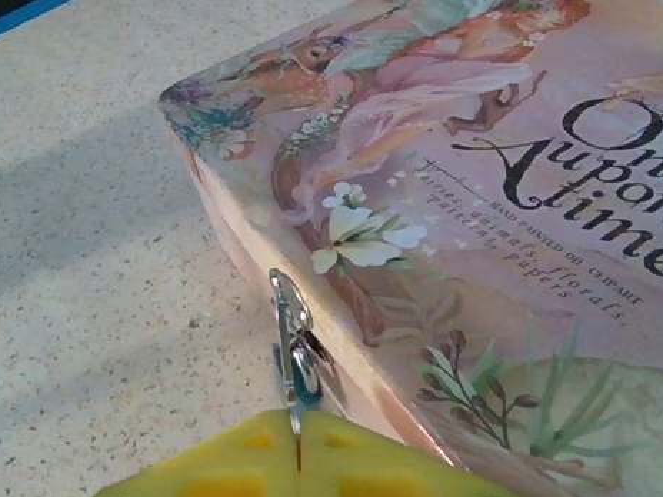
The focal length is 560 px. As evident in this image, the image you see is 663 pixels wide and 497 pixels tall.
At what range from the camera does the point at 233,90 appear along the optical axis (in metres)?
0.221

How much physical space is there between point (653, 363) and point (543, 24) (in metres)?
0.146

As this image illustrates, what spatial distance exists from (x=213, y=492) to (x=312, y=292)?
8.0cm

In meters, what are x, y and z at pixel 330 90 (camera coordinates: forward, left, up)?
(0.211, 0.000, 0.060)

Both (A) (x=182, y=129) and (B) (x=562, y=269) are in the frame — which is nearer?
(B) (x=562, y=269)

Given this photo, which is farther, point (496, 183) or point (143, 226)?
point (143, 226)

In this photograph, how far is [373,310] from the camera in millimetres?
143

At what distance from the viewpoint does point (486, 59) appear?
209 mm

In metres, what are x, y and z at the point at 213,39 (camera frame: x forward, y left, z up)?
(0.447, 0.096, 0.171)

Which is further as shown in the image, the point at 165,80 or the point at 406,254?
the point at 165,80

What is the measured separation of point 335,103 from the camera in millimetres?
205

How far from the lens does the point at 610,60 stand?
7.72 inches

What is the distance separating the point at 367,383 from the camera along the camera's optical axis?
13.9cm

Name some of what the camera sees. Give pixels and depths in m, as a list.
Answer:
- padlock [290,343]: 0.168 m

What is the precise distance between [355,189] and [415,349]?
0.193 feet

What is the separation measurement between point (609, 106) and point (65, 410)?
238mm

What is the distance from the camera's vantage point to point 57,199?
1.096 ft

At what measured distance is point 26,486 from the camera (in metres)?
0.213
